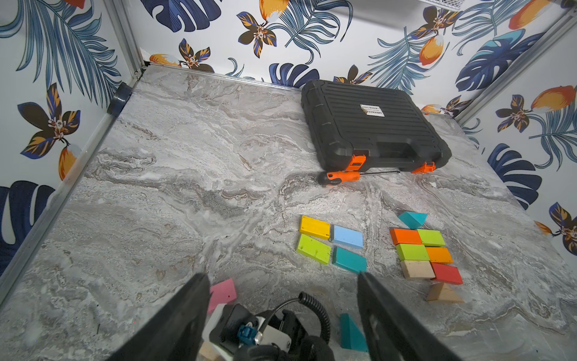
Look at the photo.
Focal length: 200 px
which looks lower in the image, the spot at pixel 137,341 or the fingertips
The spot at pixel 137,341.

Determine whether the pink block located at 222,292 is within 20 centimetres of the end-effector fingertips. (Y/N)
N.

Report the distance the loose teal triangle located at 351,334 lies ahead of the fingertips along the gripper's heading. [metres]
Approx. 0.104 metres.

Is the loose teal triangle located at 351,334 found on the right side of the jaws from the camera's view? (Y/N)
Y.

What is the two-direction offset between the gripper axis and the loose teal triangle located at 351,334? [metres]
Right: 0.101 metres; down: 0.254 metres.

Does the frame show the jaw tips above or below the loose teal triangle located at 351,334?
Above.

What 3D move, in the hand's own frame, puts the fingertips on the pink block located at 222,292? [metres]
Left: 0.093 metres; down: 0.203 metres; forward: 0.132 metres.

